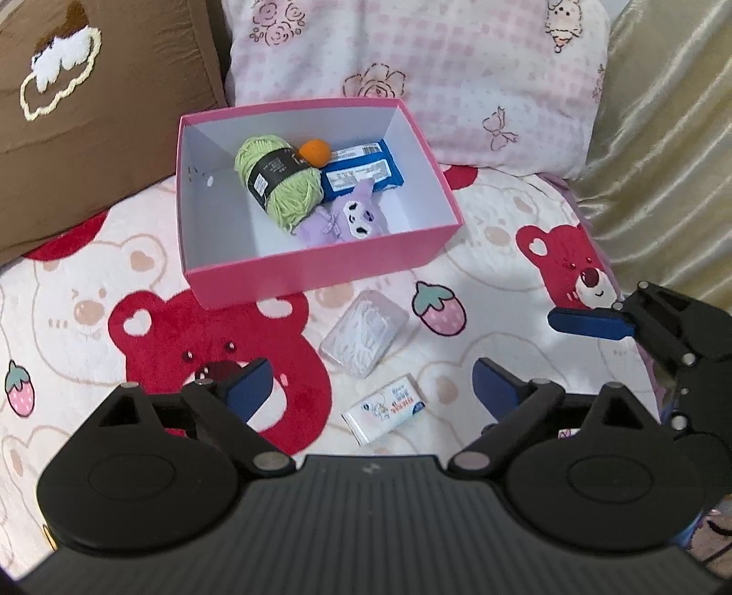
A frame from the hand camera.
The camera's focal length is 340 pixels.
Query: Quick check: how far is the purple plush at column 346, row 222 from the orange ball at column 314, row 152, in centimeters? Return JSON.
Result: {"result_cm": 9.4}
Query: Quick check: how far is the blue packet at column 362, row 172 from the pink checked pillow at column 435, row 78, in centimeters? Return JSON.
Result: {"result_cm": 16.0}
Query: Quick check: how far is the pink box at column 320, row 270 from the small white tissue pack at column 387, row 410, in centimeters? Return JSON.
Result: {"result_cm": 14.6}
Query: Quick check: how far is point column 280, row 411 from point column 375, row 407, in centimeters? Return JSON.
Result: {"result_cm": 9.1}
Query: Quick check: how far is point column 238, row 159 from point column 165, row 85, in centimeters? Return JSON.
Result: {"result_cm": 12.2}
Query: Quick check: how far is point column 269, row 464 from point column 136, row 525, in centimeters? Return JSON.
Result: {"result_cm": 3.1}
